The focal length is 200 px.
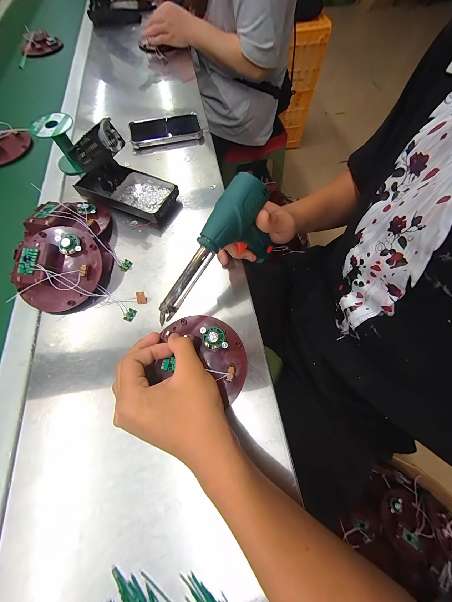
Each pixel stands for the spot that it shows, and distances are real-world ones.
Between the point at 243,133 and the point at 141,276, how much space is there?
79.0 centimetres

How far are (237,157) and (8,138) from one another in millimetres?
730

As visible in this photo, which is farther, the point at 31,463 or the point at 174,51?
the point at 174,51

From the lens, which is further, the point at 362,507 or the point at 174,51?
the point at 174,51

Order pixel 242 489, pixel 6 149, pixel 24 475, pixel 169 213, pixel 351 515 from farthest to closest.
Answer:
pixel 351 515 > pixel 6 149 > pixel 169 213 > pixel 24 475 > pixel 242 489

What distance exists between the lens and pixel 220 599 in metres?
0.183

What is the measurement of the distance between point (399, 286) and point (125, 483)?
1.128ft

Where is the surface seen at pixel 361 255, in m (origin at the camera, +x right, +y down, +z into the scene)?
(0.158, -0.053, 0.236)

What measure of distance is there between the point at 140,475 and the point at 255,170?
1.508 metres

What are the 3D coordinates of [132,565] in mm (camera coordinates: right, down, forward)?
(-87, 246, 192)

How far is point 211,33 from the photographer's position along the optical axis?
22.37 inches

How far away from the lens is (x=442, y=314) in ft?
0.541

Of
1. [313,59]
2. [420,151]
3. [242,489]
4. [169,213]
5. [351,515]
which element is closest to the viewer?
[242,489]

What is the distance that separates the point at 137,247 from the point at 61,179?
24.6 cm

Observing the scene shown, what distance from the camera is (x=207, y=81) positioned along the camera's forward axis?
67.7 centimetres

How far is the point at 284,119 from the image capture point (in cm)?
135.3

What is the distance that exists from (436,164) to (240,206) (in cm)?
17.1

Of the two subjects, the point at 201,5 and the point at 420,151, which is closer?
the point at 420,151

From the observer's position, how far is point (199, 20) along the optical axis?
1.802 ft

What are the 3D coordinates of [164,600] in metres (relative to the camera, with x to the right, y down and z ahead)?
(-0.054, 0.266, 0.183)

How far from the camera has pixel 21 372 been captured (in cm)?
25.6

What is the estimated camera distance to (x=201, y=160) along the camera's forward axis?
410mm

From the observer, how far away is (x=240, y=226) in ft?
0.700
